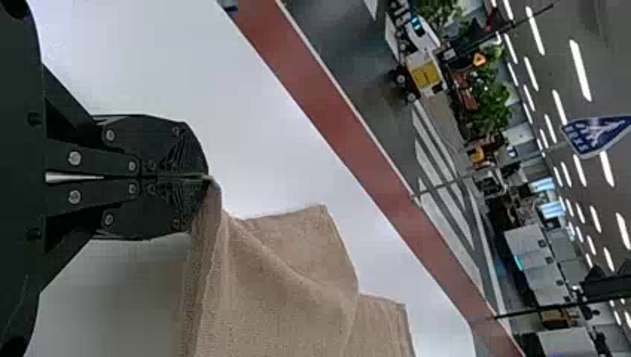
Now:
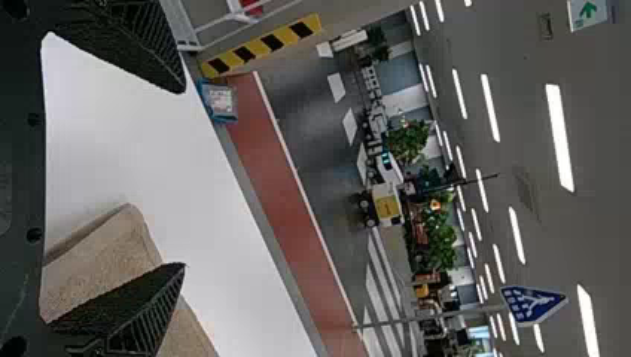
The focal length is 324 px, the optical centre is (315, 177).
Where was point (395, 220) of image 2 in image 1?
[436, 88]
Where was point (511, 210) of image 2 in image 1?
[572, 43]
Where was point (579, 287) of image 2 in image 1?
out of view
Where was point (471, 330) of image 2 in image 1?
[533, 184]
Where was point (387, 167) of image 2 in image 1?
[419, 33]
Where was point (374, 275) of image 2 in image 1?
[424, 149]
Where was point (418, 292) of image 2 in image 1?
[473, 157]
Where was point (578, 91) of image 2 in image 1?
out of view
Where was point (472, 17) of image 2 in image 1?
out of view
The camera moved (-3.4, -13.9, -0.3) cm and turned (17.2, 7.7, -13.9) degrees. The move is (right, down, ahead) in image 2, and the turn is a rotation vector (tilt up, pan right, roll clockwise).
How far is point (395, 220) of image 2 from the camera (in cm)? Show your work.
In image 1: (436, 88)
Lens distortion: small
With the camera's turn undone = (436, 88) rotated by (-17.2, -7.7, 13.9) degrees = (392, 212)
Shift in y = 212 - 220 = -8 px, too small to triangulate
Estimated depth ~ 562.8 cm
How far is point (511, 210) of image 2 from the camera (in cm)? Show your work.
In image 1: (572, 43)
Lens distortion: small
With the camera's turn undone = (572, 43) rotated by (-17.2, -7.7, 13.9) degrees = (508, 204)
Shift in y = 204 - 210 = -6 px, too small to triangulate
Estimated depth ~ 636.3 cm
